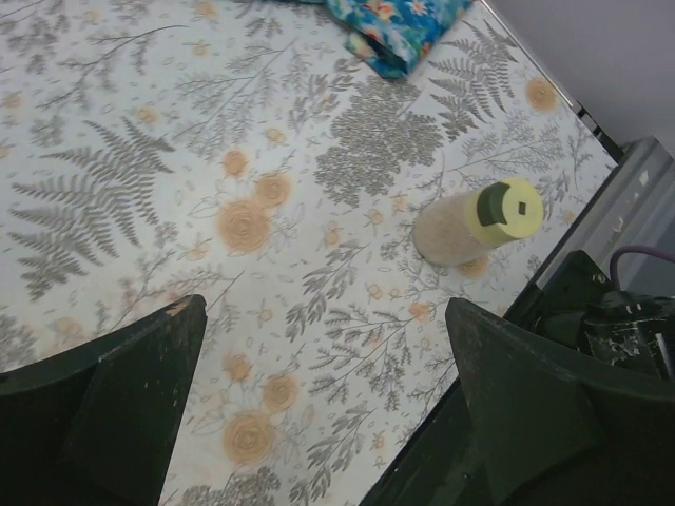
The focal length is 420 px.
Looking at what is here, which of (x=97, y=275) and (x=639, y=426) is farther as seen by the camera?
(x=97, y=275)

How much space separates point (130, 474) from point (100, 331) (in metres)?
0.248

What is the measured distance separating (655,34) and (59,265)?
592mm

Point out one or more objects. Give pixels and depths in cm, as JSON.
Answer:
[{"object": "cream bottle", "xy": [480, 219], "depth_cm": 30.5}]

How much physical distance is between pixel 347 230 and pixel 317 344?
0.104m

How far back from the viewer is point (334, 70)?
39.5 centimetres

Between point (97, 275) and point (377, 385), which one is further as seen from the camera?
point (377, 385)

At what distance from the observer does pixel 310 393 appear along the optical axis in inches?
13.60

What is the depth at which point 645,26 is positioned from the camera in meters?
0.415

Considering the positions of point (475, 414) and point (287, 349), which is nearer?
point (475, 414)

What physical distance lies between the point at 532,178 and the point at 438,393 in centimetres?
24.9

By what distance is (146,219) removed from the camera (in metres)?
0.329

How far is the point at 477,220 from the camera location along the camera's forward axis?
30.8 centimetres

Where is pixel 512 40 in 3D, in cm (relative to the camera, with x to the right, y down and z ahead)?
(20.6, -24.4, 46.1)

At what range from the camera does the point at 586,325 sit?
0.315 meters

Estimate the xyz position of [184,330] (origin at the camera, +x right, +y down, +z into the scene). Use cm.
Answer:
(-4.6, 2.3, 13.0)

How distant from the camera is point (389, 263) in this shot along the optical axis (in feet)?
1.253

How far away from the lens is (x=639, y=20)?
0.414 metres
